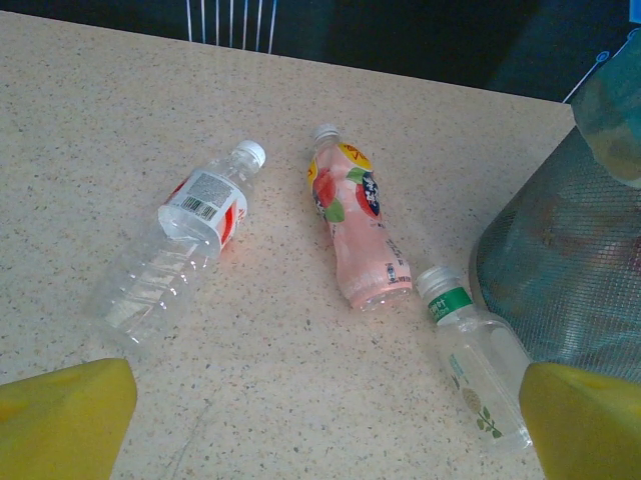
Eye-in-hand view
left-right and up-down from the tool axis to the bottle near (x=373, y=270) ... 0.04 m to the right, 0.10 m down.
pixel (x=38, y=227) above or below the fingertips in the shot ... Above.
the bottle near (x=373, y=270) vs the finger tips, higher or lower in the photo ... Higher.
